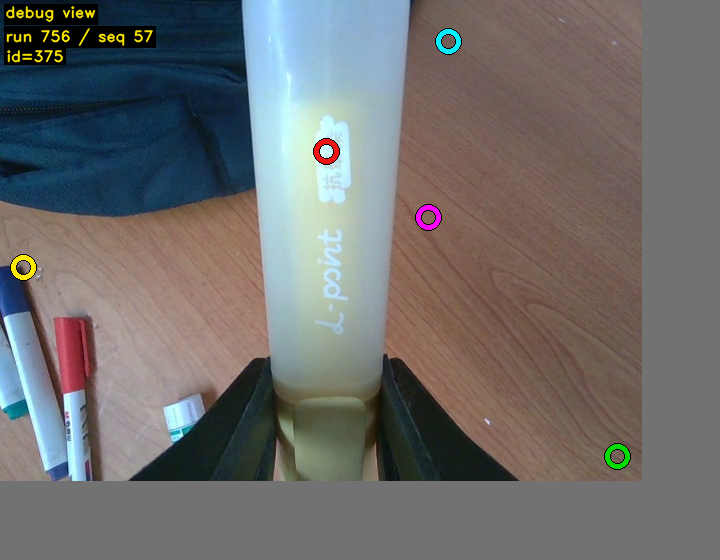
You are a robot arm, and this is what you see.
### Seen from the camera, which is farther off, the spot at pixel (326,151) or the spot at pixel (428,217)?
the spot at pixel (428,217)

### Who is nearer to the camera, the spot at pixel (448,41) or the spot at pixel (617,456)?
the spot at pixel (617,456)

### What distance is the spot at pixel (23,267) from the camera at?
roughly 236 mm

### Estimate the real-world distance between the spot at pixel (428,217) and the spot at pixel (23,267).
roughly 246 mm

